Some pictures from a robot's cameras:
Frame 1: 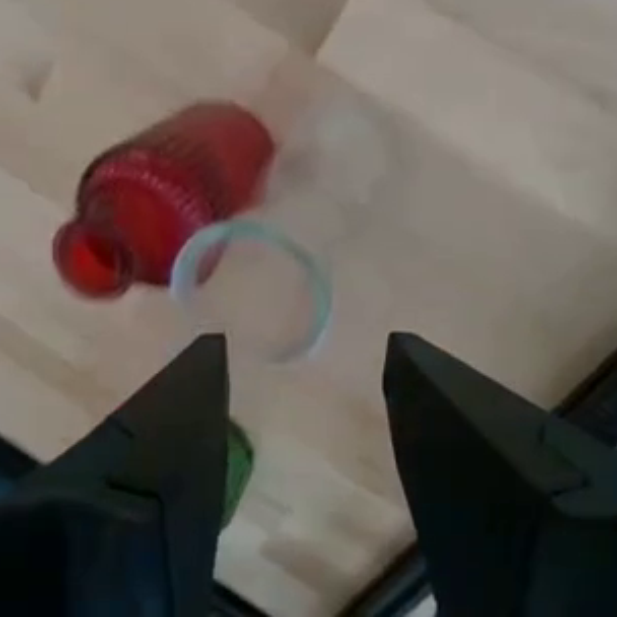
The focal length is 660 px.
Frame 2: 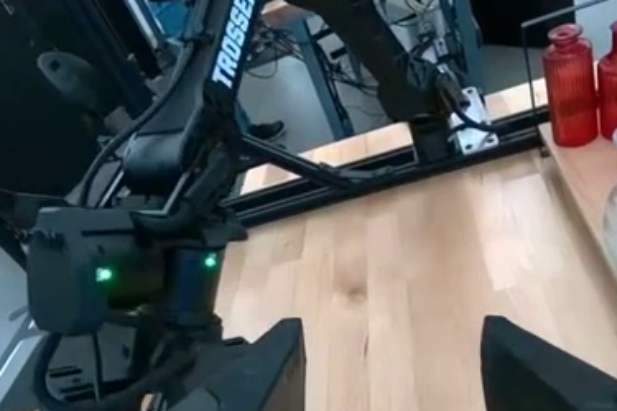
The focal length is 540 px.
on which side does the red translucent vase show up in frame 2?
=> right
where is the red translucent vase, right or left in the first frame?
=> left
